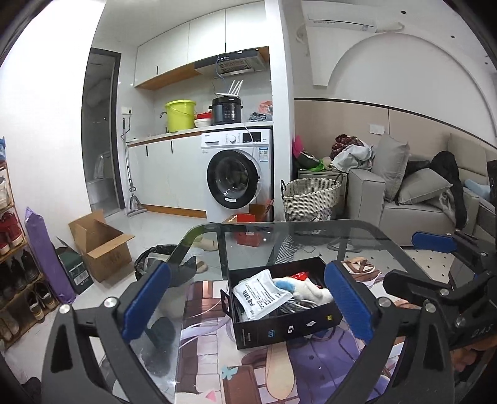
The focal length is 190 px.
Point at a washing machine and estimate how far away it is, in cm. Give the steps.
Location: (238, 177)
Edges: (204, 177), (273, 172)
Size in the image = √((273 - 204)² + (177 - 172)²) = 69 px
True size ≈ 56.6 cm
Distance = focal length × true size / size in the image = 190 × 56.6 / 69 = 155.9 cm
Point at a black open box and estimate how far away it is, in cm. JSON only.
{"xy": [287, 326], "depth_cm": 21.9}
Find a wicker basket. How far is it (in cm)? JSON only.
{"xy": [311, 197], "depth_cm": 116.4}
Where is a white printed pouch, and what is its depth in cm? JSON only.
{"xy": [259, 294], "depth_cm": 26.0}
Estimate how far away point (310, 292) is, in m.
0.253
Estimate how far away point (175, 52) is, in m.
1.507
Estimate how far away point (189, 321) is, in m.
0.273
